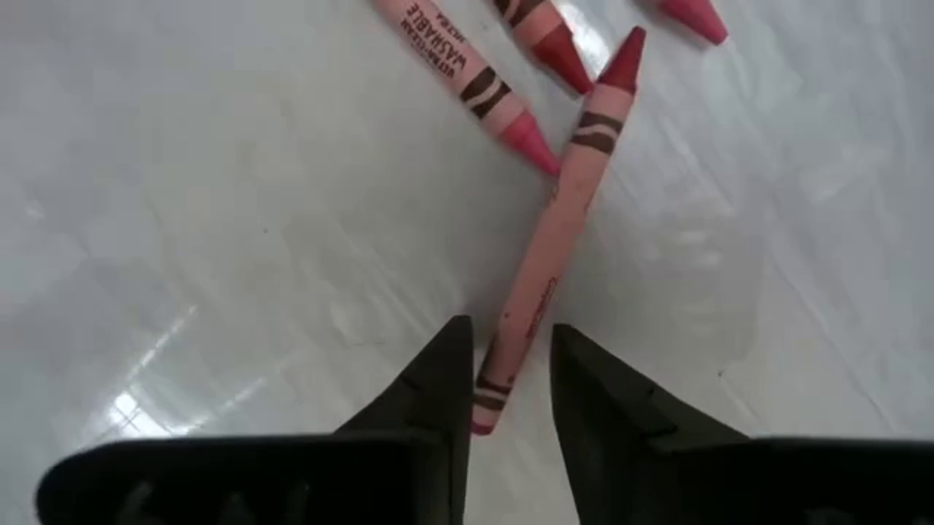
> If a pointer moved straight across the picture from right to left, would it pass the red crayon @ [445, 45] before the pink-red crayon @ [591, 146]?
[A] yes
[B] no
[B] no
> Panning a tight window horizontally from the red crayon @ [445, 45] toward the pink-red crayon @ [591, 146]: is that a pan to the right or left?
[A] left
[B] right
[B] right
